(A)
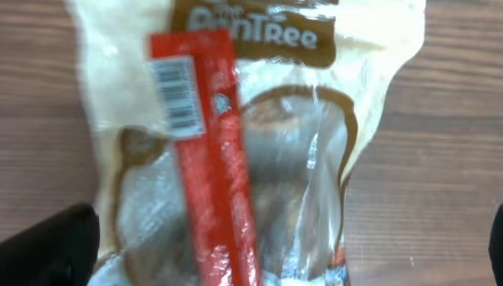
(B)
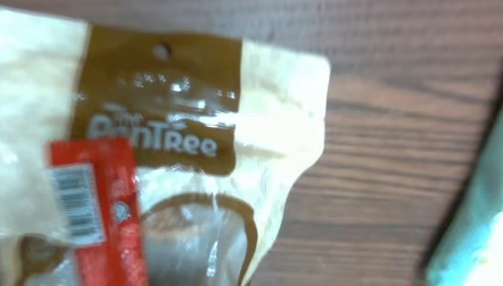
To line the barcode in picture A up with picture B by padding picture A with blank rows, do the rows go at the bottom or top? top
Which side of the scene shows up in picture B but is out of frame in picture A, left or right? right
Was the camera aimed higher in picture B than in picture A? yes
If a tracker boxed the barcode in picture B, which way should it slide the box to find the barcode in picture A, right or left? right
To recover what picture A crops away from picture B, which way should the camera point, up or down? up
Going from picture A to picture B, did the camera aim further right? yes
